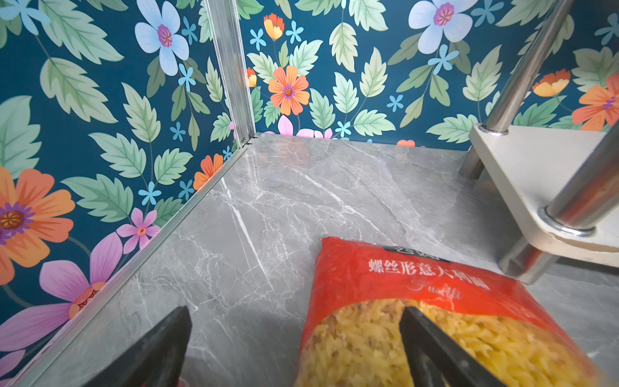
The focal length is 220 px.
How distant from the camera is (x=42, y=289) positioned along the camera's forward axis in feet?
0.711

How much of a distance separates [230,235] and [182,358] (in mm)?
188

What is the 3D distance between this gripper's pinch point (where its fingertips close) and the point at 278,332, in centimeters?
10.0

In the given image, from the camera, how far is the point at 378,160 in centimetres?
36.2

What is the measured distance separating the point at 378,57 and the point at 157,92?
354 millimetres

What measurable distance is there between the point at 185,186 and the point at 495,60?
0.532 m

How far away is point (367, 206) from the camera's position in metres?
0.281

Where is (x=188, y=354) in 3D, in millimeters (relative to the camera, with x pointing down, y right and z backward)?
(54, -39, -78)

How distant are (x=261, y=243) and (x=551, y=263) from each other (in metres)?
0.256

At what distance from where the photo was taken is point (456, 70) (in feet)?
1.138

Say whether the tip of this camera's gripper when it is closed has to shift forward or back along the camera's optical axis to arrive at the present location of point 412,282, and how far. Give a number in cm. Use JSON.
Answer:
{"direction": "forward", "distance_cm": 4.7}

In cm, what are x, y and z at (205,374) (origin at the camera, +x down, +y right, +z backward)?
(12.3, -6.7, -15.8)

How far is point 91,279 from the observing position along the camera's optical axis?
0.846ft

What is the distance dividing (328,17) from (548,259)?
1.312ft

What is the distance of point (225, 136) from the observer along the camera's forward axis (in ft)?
1.541

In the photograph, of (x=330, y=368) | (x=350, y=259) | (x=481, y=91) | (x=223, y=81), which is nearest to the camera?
(x=330, y=368)

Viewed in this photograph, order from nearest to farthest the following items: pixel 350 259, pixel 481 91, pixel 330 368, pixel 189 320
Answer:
pixel 189 320, pixel 330 368, pixel 350 259, pixel 481 91

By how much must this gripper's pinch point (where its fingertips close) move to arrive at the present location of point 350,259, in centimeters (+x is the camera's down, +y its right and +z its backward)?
(-0.4, 4.3, -7.7)

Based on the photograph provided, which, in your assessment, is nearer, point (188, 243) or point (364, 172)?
point (188, 243)

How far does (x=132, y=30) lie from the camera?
10.48 inches

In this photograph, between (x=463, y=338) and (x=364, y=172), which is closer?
(x=463, y=338)

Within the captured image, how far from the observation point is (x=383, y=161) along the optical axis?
35.9cm

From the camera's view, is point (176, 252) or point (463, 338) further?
point (176, 252)

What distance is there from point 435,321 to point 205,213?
26.4 cm

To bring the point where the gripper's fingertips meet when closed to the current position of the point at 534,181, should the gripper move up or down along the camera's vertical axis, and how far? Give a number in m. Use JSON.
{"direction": "up", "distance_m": 0.063}

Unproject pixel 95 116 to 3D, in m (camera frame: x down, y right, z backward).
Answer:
(-0.084, -0.227, -0.243)

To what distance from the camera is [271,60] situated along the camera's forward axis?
41.8 centimetres
